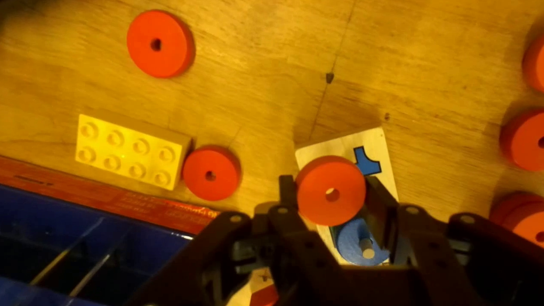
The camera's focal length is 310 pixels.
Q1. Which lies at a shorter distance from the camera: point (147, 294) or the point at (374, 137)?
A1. Point (147, 294).

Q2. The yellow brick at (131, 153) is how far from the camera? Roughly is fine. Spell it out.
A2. Nineteen centimetres.

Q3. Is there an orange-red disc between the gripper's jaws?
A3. Yes, an orange-red disc is between the jaws.

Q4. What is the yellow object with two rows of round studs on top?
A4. It is a toy building brick.

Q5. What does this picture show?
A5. A black gripper is over a wooden table with several orange-red discs, a yellow toy brick, a pale piece with blue markings and part of a blue container.

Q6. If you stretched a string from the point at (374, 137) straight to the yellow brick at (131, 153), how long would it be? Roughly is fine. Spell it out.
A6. Fourteen centimetres.

